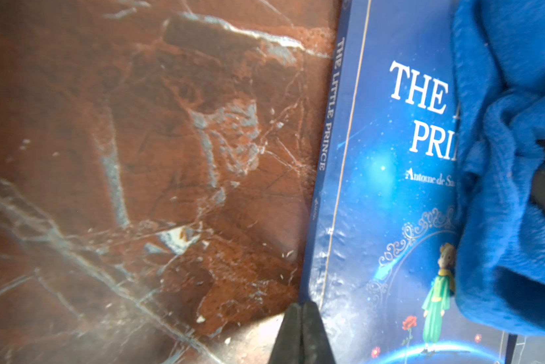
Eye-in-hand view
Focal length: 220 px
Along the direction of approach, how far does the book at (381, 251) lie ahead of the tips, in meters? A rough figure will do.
Estimated 0.02 m.
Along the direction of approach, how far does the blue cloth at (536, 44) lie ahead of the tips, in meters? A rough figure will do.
Estimated 0.05 m.
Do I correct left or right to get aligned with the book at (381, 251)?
That's right.
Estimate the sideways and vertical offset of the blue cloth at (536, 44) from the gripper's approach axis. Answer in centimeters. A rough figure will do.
The sideways and vertical offset from the gripper's axis to the blue cloth at (536, 44) is 10 cm right and 10 cm up.
